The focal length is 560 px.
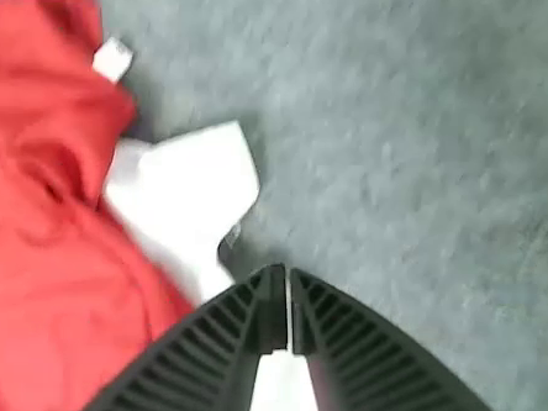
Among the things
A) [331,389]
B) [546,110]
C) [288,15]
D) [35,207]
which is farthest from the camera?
[288,15]

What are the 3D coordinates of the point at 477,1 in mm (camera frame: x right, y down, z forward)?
(98, -98, 260)

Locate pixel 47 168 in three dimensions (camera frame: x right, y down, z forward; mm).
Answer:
(-91, -15, 233)

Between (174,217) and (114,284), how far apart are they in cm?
4.0

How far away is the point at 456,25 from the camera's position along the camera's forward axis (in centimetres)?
26.2

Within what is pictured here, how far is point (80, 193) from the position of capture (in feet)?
0.806

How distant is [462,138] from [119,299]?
17.1 centimetres

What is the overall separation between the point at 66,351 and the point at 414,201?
0.549ft

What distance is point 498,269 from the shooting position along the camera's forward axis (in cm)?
26.1

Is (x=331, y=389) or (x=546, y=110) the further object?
(x=546, y=110)

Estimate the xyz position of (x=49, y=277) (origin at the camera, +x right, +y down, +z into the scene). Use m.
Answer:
(-0.089, 0.028, 0.233)

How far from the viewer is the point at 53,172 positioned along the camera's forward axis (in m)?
0.235

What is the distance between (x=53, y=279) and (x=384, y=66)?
6.96 inches

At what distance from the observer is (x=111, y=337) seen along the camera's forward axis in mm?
233

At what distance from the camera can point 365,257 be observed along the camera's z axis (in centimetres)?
27.4

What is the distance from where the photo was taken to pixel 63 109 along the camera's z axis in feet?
0.909

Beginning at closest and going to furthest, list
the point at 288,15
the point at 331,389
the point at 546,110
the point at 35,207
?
the point at 331,389 → the point at 35,207 → the point at 546,110 → the point at 288,15

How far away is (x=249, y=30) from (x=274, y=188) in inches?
3.21

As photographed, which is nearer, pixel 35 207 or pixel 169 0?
pixel 35 207

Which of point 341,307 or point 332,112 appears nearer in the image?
point 341,307

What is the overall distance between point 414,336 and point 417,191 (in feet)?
0.231

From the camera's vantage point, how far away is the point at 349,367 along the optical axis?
0.098 meters

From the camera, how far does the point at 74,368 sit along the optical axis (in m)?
0.239
